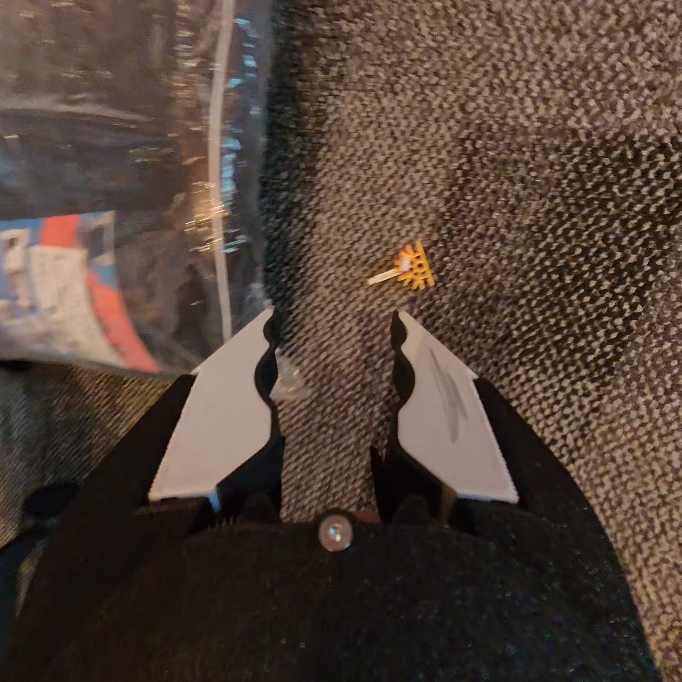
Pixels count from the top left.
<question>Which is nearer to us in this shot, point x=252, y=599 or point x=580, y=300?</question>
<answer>Point x=252, y=599.</answer>
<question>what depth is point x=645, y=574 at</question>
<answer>223mm.</answer>
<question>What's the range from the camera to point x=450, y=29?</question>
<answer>216mm.</answer>
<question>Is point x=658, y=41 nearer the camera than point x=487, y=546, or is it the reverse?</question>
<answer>Point x=487, y=546.</answer>
